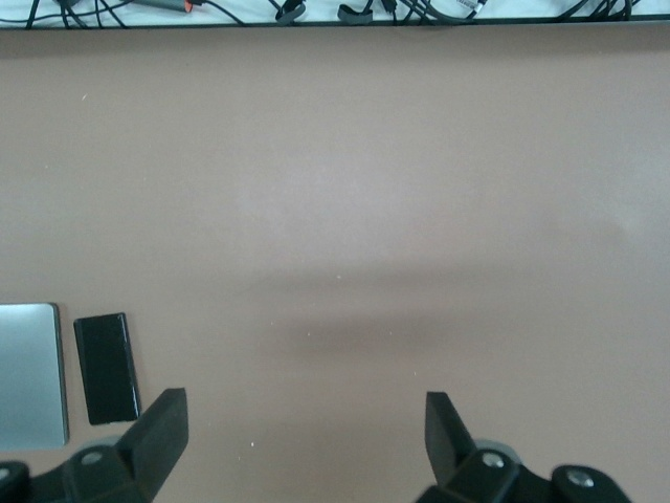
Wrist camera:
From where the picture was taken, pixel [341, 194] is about 0.567m away.
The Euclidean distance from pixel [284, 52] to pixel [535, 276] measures 0.470m.
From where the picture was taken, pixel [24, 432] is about 0.580m away.
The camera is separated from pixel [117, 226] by 0.569m.
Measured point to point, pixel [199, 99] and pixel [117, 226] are 0.213m apart.
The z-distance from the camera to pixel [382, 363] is 0.582m.
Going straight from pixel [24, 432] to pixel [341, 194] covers 0.571m.
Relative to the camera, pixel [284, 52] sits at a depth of 0.553m.
